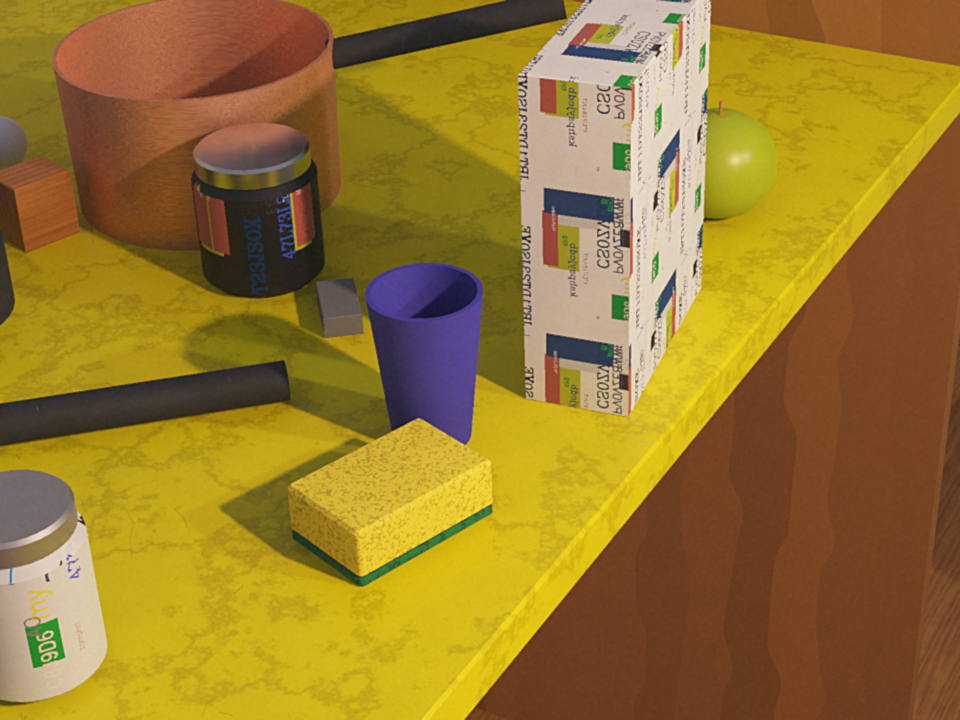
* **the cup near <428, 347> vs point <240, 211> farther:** point <240, 211>
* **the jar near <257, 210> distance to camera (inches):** 46.5
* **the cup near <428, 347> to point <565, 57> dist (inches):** 7.0
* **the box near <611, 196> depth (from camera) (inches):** 39.9
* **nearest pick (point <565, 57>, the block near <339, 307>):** point <565, 57>
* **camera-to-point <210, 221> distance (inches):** 47.1
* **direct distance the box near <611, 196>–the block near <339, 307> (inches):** 9.5
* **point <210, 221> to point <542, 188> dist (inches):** 10.7
